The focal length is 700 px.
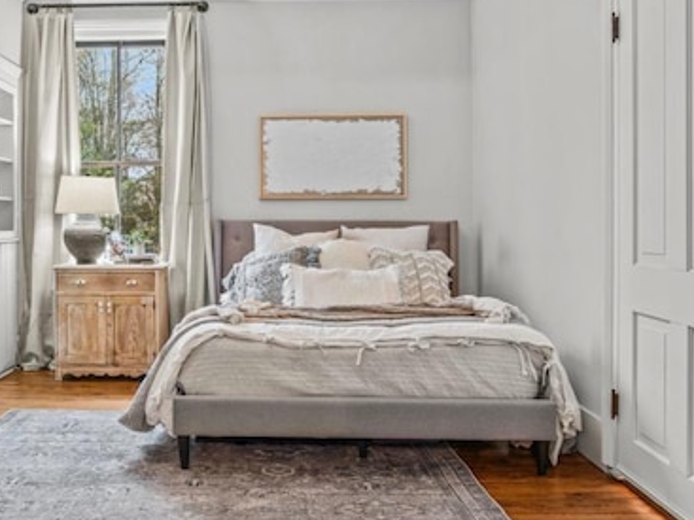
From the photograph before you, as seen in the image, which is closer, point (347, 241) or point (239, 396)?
point (239, 396)

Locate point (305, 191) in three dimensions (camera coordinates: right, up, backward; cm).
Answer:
(-31, 50, -510)

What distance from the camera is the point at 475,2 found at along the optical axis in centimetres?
509

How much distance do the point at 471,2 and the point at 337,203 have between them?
69.6 inches

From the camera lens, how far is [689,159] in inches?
101

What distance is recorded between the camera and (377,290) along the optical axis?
12.9 feet

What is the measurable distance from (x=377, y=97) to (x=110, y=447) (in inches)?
124

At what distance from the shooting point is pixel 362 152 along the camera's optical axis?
5132 millimetres

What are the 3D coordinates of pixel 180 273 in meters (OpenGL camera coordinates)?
(-1.21, -0.10, -4.95)

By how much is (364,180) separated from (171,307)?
169 cm

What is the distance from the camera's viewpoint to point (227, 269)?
4980 millimetres

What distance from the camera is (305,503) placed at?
265 cm

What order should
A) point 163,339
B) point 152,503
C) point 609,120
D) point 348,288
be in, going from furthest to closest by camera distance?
point 163,339
point 348,288
point 609,120
point 152,503

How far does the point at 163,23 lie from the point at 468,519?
4.03 metres

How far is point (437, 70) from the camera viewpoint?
5198 mm

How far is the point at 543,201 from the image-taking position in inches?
153

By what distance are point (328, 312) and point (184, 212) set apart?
72.5 inches

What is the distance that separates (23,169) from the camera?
4.88 meters

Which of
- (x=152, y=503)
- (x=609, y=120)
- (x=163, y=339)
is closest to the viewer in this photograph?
(x=152, y=503)

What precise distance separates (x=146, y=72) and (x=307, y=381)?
10.6ft

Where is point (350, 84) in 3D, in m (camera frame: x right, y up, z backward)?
(0.02, 1.30, -5.13)

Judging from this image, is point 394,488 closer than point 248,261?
Yes

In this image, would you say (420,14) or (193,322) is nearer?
(193,322)
